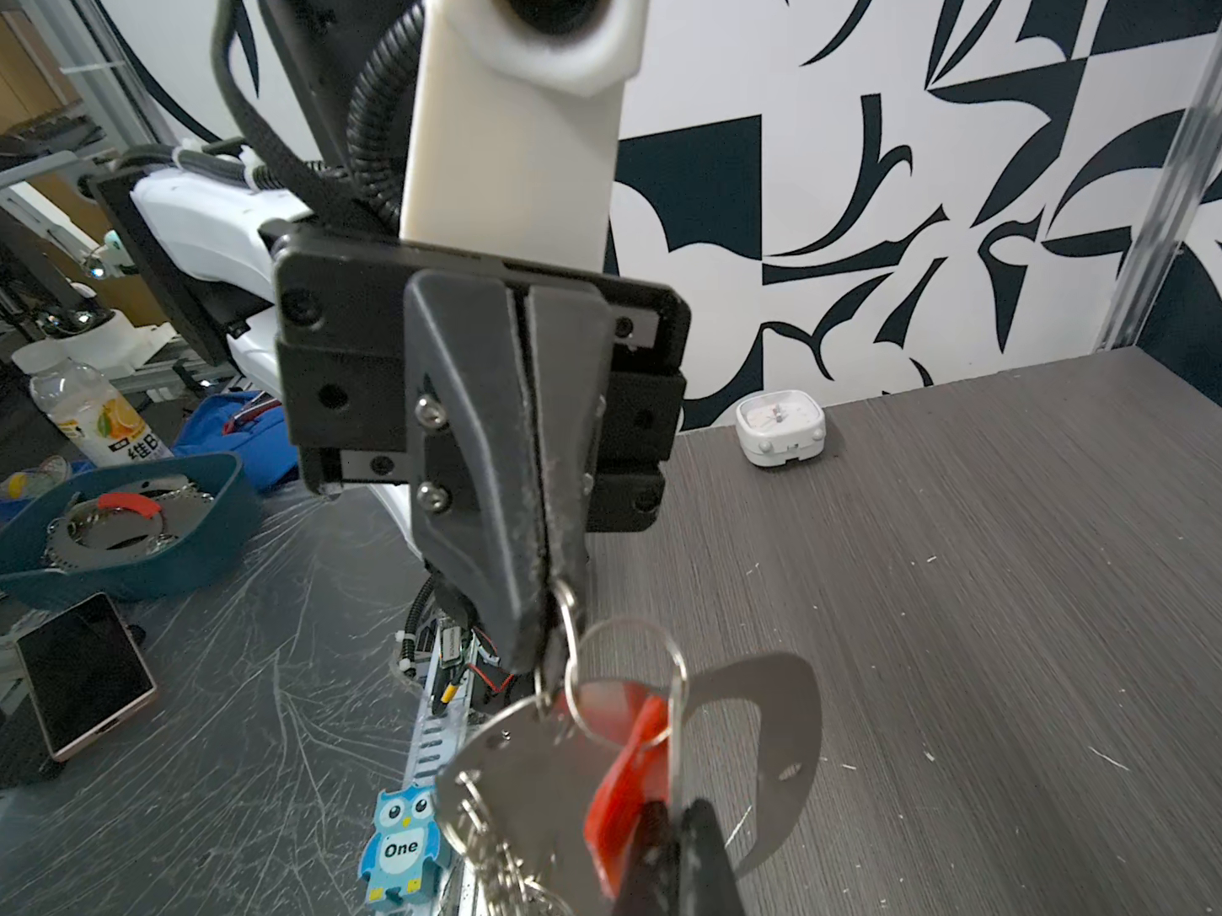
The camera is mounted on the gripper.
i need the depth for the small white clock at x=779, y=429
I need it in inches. 24.2 inches
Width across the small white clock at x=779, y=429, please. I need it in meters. 0.097 meters
